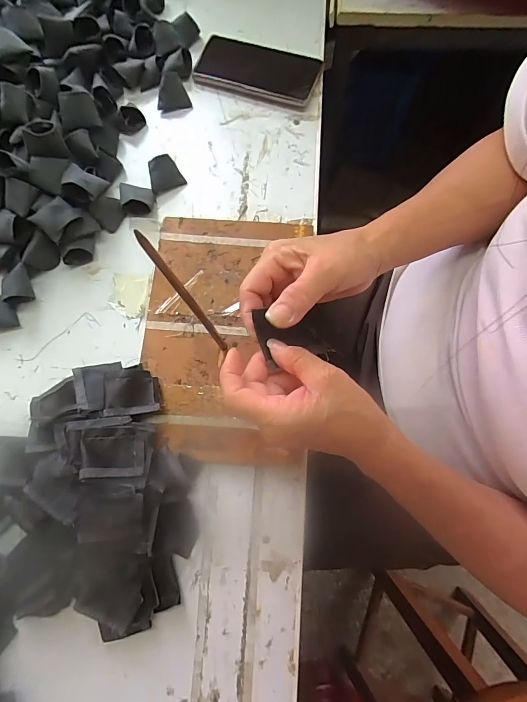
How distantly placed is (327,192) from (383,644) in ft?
4.09

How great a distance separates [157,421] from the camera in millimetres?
384

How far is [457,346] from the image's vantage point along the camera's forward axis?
320 millimetres

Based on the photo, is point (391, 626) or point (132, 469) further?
point (391, 626)

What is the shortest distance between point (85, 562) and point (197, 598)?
0.11m

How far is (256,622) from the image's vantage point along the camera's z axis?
0.35 m

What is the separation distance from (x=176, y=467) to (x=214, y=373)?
0.10 meters

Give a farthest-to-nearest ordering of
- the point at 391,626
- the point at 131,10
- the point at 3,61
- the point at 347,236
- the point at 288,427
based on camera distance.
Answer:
1. the point at 391,626
2. the point at 131,10
3. the point at 3,61
4. the point at 347,236
5. the point at 288,427

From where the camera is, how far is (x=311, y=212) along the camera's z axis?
0.45 meters

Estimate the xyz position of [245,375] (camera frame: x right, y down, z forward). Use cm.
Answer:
(-1.3, 1.8, 27.3)

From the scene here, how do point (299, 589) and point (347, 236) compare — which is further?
point (299, 589)

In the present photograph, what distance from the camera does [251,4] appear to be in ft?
2.07

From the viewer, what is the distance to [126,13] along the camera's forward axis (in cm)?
50.4

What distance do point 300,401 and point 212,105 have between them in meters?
0.45

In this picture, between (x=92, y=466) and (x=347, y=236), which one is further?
(x=92, y=466)

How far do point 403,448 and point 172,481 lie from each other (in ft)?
0.72

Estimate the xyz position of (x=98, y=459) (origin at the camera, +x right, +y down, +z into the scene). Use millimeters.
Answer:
(-148, 97, 334)

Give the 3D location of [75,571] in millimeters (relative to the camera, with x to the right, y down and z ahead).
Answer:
(-176, 207, 349)

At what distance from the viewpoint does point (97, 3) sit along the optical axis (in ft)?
1.68

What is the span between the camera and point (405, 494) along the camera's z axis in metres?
0.26

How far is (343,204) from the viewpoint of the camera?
108.2 cm

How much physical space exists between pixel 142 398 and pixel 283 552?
0.681 ft

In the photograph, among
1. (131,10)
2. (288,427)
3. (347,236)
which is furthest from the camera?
(131,10)
